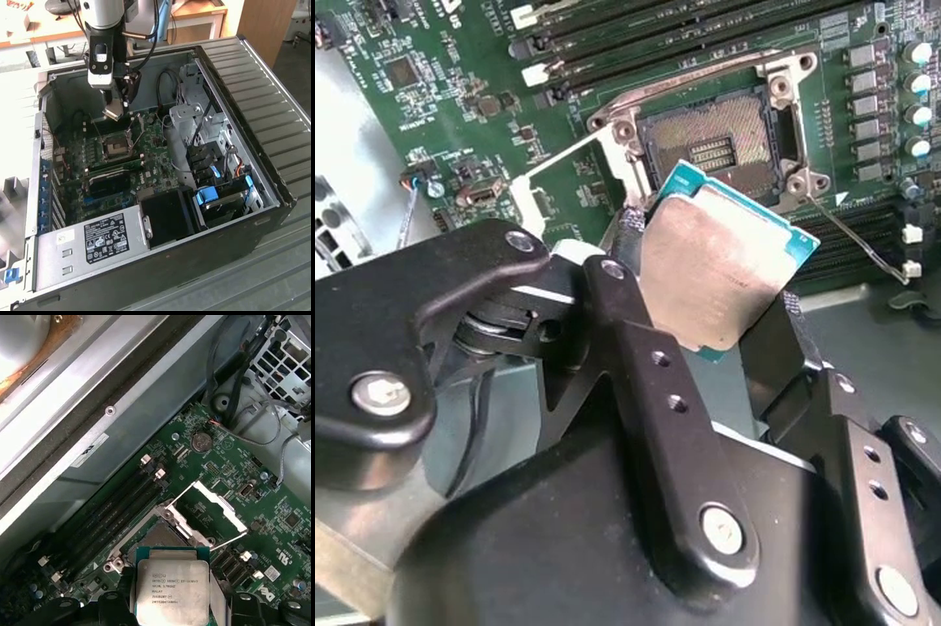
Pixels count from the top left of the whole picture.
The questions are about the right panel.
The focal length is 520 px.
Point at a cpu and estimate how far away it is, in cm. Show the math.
Position in the image: (723, 266)
Endpoints: (643, 228), (769, 303)
Size in pixels = sqrt((769 - 643)**2 + (303 - 228)**2) = 147 px
True size ~ 4.4 cm
Distance = focal length * true size / size in pixels = 520 * 4.4 / 147 = 15.6 cm
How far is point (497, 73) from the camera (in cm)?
22.4
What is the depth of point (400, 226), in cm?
28.3
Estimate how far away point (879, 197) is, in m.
0.254
